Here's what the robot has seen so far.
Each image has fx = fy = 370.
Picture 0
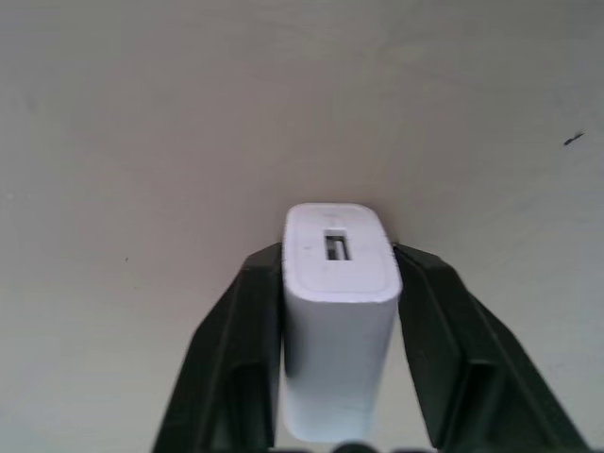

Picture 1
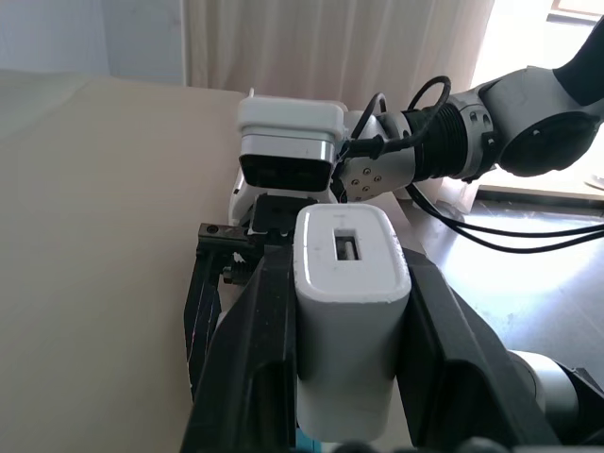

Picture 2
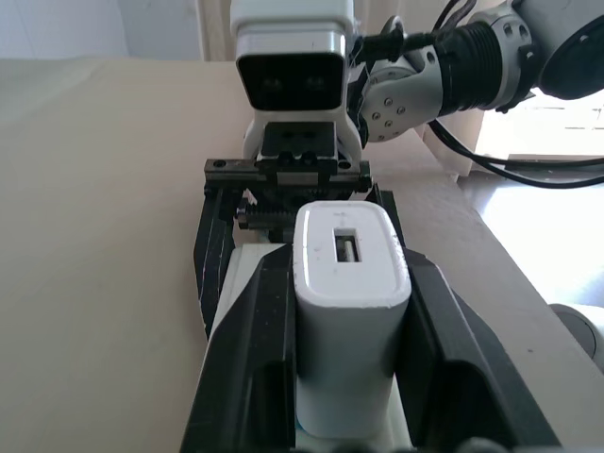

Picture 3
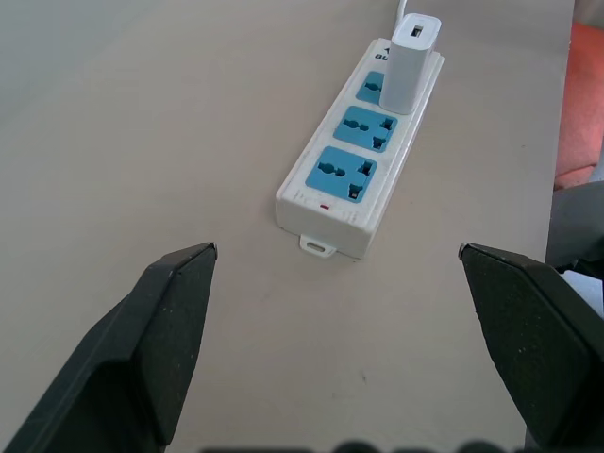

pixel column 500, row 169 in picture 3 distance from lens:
250 millimeters
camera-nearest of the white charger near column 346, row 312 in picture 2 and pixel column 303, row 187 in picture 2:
the white charger near column 346, row 312 in picture 2
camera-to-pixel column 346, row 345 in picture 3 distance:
189 millimeters
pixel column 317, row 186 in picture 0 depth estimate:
90 millimeters
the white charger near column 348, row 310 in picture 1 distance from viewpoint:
68 millimeters
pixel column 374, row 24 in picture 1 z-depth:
1264 millimeters
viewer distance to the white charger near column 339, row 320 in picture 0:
75 millimeters
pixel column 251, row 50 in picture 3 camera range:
316 millimeters
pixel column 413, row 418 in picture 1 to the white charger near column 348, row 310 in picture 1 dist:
25 millimeters
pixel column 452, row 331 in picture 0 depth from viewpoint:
70 millimeters
